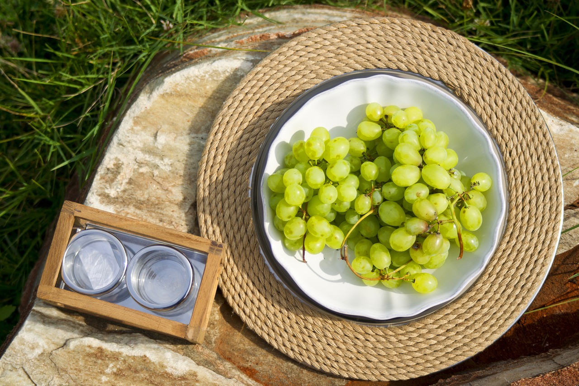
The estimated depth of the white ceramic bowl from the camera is 55.5 centimeters.
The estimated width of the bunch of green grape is 17.6 centimeters.
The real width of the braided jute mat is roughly 40.4 centimeters.
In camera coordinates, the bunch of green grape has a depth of 50.7 centimeters.
